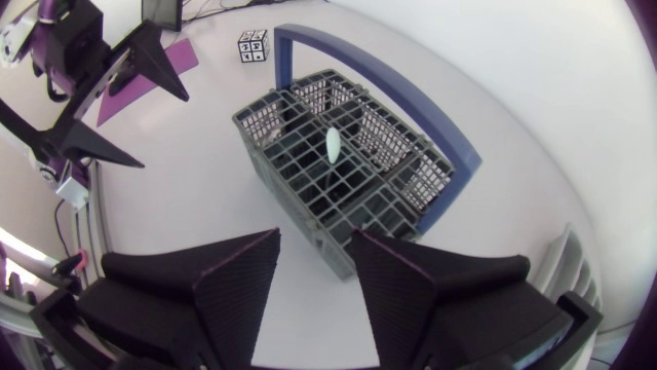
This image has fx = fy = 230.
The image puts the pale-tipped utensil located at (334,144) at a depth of 0.20 m.
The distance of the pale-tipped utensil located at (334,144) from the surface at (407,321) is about 0.15 m.
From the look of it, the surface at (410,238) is 0.18 m from the camera.
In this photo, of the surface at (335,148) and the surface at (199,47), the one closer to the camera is the surface at (335,148).
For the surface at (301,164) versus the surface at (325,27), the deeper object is the surface at (325,27).
